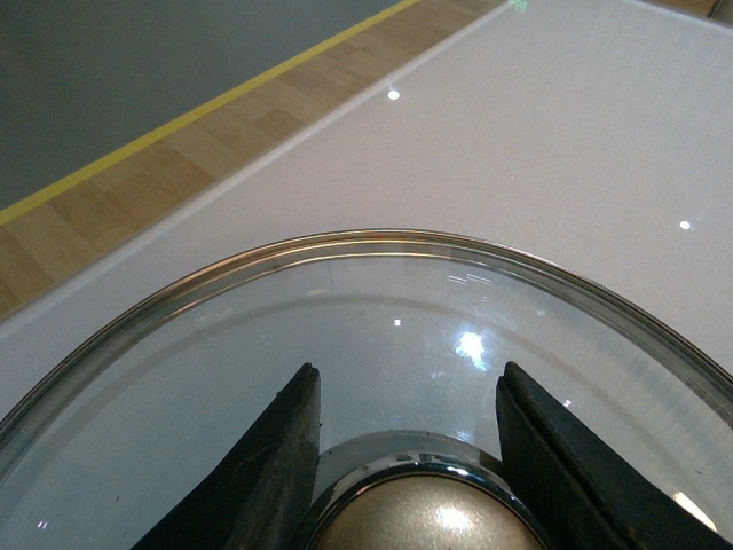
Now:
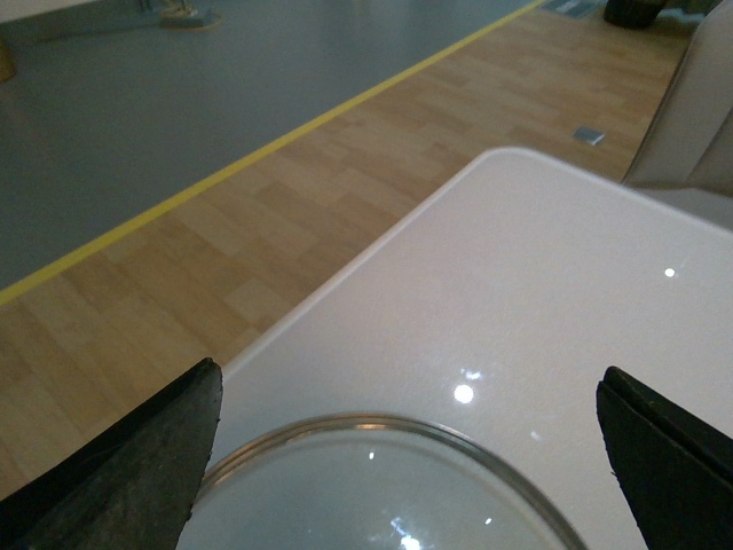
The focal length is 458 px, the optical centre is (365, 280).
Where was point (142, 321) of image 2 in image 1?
hidden
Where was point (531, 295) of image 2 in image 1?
[599, 125]
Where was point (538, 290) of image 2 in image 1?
[608, 120]
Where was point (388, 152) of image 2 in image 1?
hidden
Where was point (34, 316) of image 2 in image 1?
[21, 246]
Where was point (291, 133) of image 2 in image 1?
[293, 58]
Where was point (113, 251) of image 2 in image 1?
[104, 180]
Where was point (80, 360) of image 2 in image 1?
hidden
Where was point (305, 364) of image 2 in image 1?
[293, 191]
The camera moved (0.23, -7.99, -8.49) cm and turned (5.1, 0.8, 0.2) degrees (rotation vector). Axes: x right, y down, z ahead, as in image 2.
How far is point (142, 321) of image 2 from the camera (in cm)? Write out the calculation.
Match in image 1: hidden, so can't triangulate
Depth by eye ≈ 123.5 cm
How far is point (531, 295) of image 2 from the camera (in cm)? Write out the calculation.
Match in image 1: (599, 125)
Lens distortion: small
Corrected for the turn = (599, 125) rotated by (-5.1, -0.8, -0.2) degrees = (585, 169)
Shift in y = 169 - 295 = -126 px
Pixels from centre = 169 - 280 = -111 px
Depth = (focal length * move down - pixels from centre * move ahead) / shift = (458 * (-7.99) - (-111) * (-8.49)) / (-126) = (-3659.42 - 942.39) / (-126) = -4601.81 / (-126) = 36.5 cm
